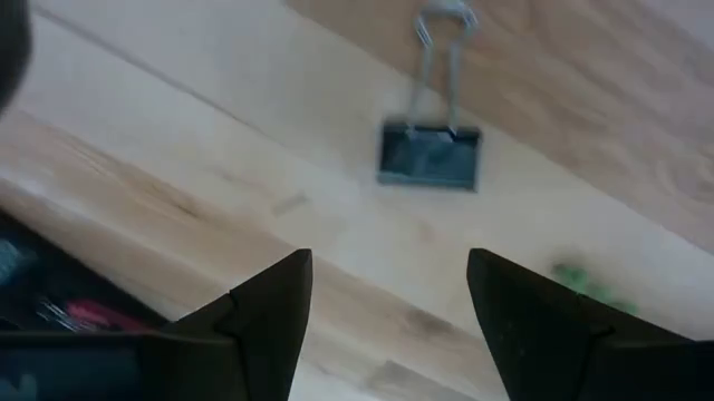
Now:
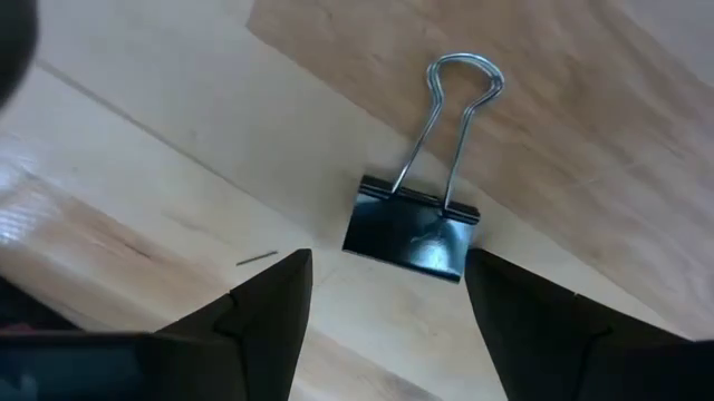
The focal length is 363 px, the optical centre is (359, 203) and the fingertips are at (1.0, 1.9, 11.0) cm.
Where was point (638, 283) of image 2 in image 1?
[616, 185]
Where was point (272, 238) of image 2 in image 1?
[308, 183]
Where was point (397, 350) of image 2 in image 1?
[417, 281]
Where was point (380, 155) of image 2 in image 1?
[392, 96]
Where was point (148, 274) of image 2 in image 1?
[196, 233]
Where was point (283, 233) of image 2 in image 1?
[318, 177]
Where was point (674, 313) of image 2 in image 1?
[650, 209]
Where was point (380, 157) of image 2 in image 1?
[393, 98]
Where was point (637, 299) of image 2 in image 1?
[618, 200]
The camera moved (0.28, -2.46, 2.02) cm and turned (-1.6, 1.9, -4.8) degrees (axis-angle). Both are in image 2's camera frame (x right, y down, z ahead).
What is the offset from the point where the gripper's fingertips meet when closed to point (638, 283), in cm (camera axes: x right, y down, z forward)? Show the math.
Same point in image 1: (616, 185)
Lens distortion: small
Corrected for the turn = (616, 185) rotated by (1.6, -1.9, 4.8) degrees = (600, 196)
Shift in y = 196 - 283 = -87 px
Pixels from centre = 196 - 203 = -7 px
Depth = (focal length × move down - pixels from centre × move ahead) / shift = (363 × (-2.46) - (-7) × 2.02) / (-87) = (-892.98 - (-14.14)) / (-87) = -878.84 / (-87) = 10.1 cm
Right of the camera ≈ 7.9 cm
Down from the camera ≈ 2.3 cm
From the fingertips = (right, down, depth) - fingertips = (7.9, 2.3, 10.1) - (1.0, 1.9, 11.0) = (6.9, 0.4, -0.9) cm
Between the fingers? no
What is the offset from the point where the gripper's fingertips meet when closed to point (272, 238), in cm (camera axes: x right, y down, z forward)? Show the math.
Same point in image 1: (308, 183)
Lens distortion: small
Corrected for the turn = (308, 183) rotated by (1.6, -1.9, 4.8) degrees = (298, 168)
Shift in y = 168 - 238 = -70 px
Pixels from centre = 168 - 203 = -35 px
Depth = (focal length × move down - pixels from centre × move ahead) / shift = (363 × (-2.46) - (-35) × 2.02) / (-70) = (-892.98 - (-70.7)) / (-70) = -822.28 / (-70) = 11.7 cm
Right of the camera = (x - centre x) × depth / focal length = (272 - 359) × 11.7 / 363 = -2.8 cm
Down from the camera = (y - centre y) × depth / focal length = (238 - 203) × 11.7 / 363 = 1.1 cm
From the fingertips = (right, down, depth) - fingertips = (-2.8, 1.1, 11.7) - (1.0, 1.9, 11.0) = (-3.8, -0.8, 0.7) cm
Between the fingers? maybe
